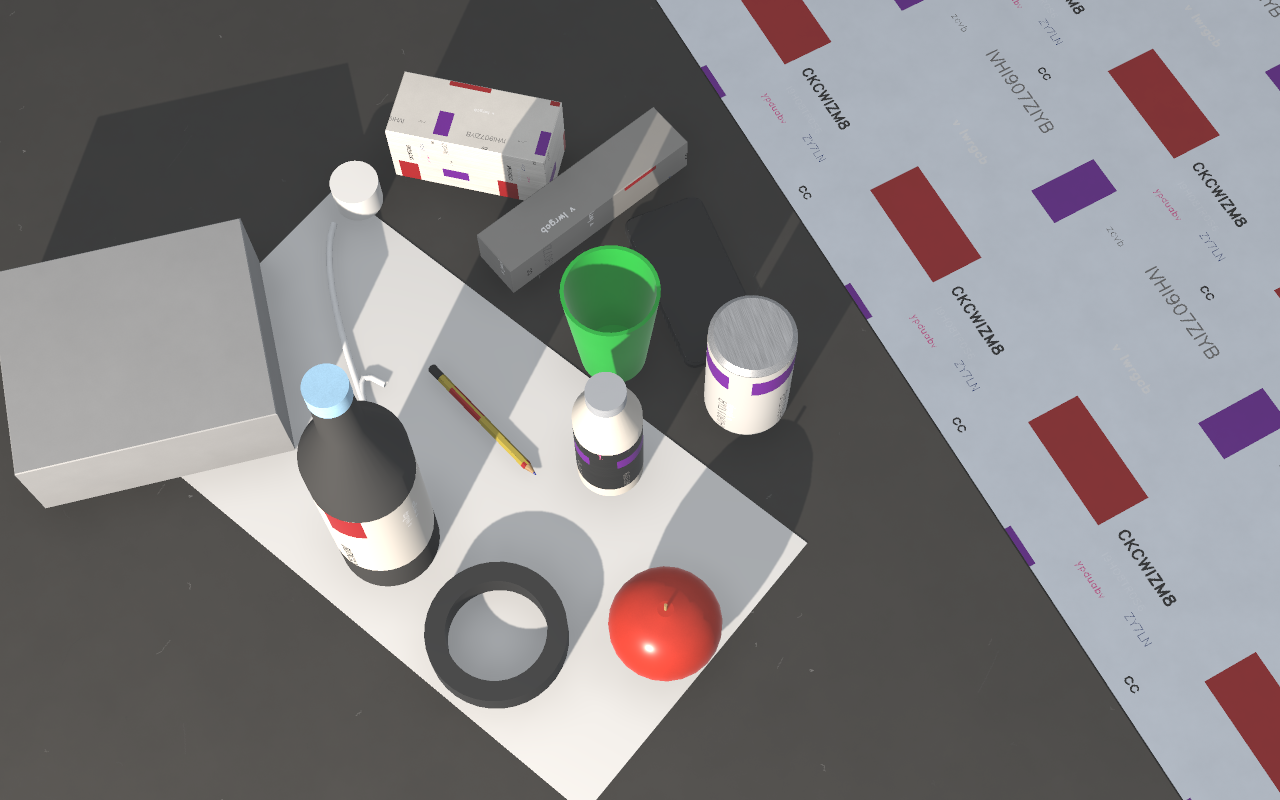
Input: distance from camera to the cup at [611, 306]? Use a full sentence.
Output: The cup at [611, 306] appears at a camera distance of 4.8 feet.
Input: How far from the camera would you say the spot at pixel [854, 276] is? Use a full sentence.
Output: The spot at pixel [854, 276] lies at roughly 7.6 feet from the camera.
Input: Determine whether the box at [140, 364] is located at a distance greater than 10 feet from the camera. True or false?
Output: False.
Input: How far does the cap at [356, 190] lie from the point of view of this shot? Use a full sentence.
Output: From the viewpoint of this photo, the cap at [356, 190] is 4.9 feet away.
